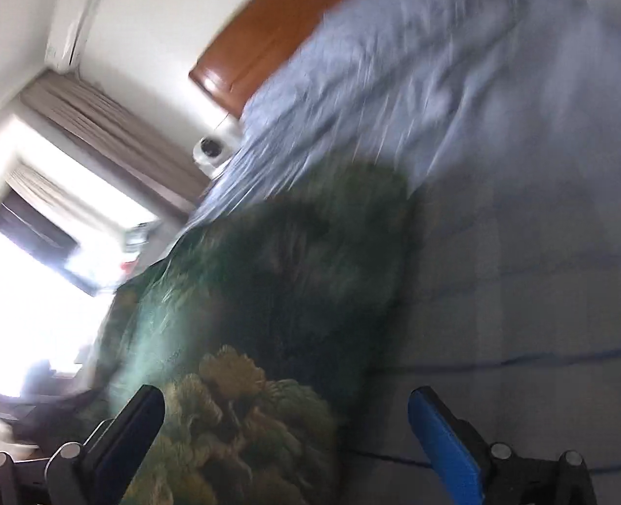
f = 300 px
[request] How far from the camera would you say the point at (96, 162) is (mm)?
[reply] about 1753 millimeters
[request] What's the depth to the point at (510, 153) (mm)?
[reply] about 176 millimeters
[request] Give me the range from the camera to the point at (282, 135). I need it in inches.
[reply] about 31.4 inches
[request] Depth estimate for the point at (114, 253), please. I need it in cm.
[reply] about 236.1 centimeters
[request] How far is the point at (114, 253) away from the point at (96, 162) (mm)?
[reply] about 957 millimeters
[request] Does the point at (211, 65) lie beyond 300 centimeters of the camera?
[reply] no
